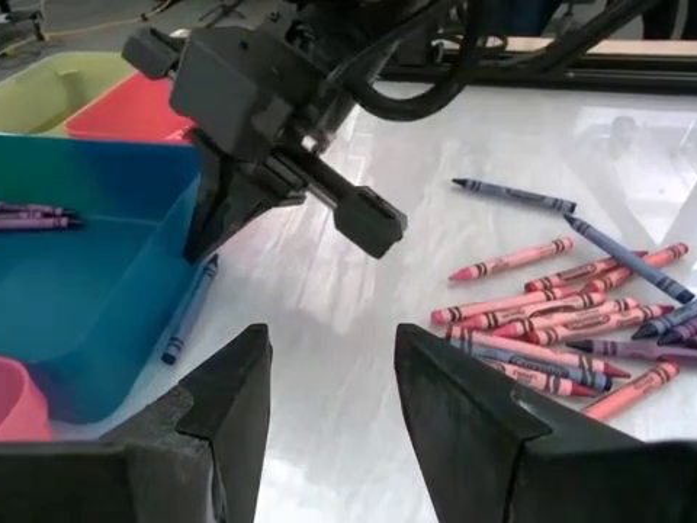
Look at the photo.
The blue-grey crayon at 596,237 lies at roughly 31.5 centimetres from the camera.
Lining my fingers up with the thin purple crayon at 625,349 takes a sideways move of 17.1 centimetres right.
The remaining forward travel before the fingers are even with the thin purple crayon at 625,349 is 12.5 centimetres.
